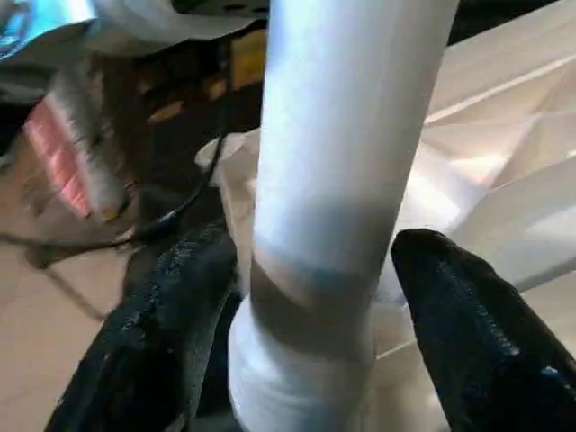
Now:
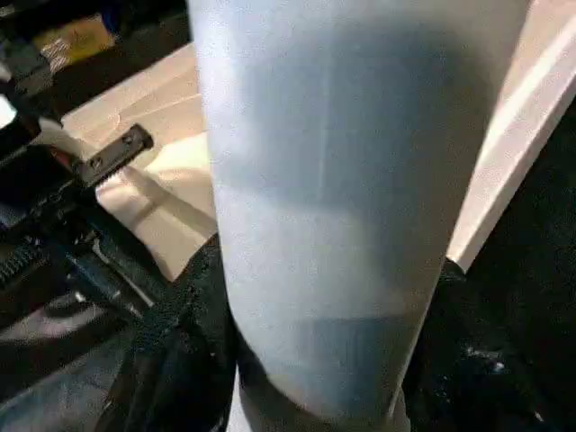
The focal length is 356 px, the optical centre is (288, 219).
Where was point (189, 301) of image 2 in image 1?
on the gripper
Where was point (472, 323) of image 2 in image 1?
on the gripper
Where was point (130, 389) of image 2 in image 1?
on the gripper
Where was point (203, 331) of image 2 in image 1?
on the gripper
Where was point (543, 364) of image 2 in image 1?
out of view
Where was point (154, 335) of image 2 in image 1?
on the gripper
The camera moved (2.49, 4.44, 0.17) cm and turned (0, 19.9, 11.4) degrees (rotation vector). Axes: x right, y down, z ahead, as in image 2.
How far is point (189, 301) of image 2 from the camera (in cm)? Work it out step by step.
In image 1: it moves with the camera, so can't triangulate
Estimated depth ≈ 7.0 cm
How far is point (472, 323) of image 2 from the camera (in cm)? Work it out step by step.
In image 1: it moves with the camera, so can't triangulate
Estimated depth ≈ 6.6 cm
